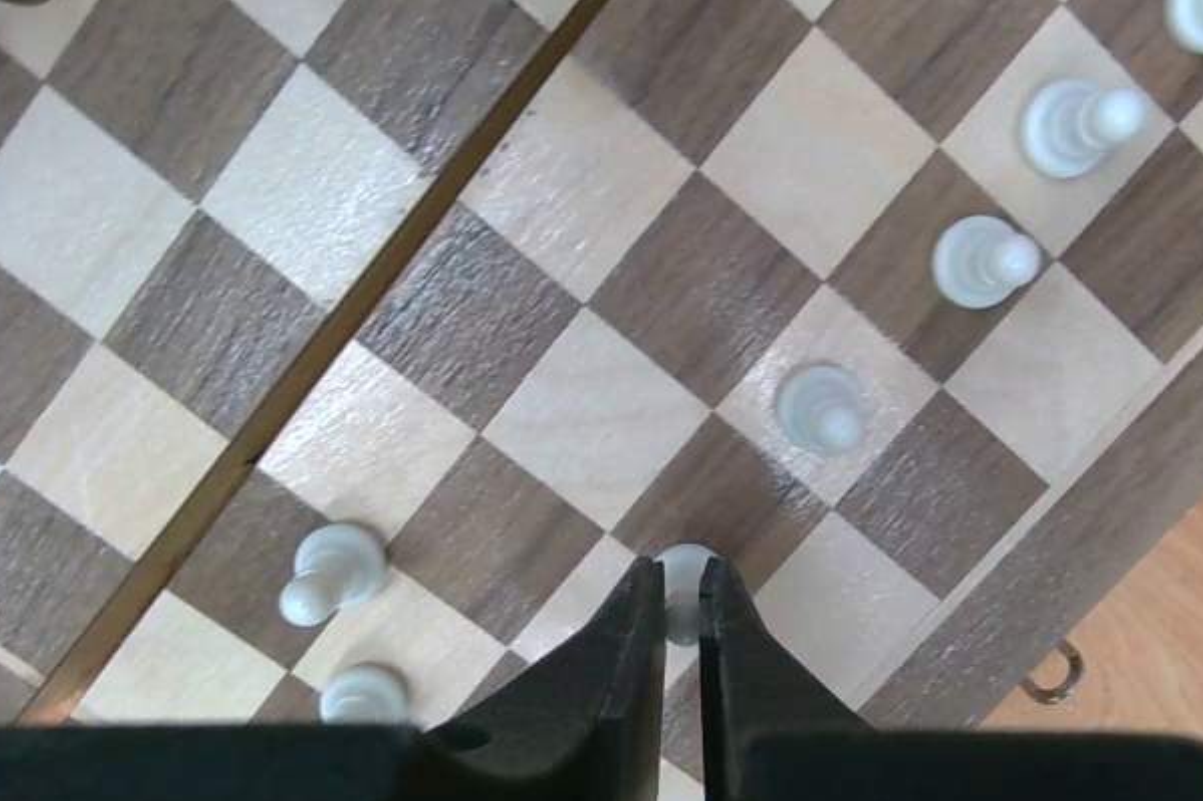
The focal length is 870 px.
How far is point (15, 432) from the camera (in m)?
0.153
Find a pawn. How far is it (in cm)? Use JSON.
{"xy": [1087, 117], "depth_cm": 13.2}
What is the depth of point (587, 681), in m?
0.090
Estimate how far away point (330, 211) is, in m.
0.147
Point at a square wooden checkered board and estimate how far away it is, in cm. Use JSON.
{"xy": [673, 251], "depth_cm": 15.1}
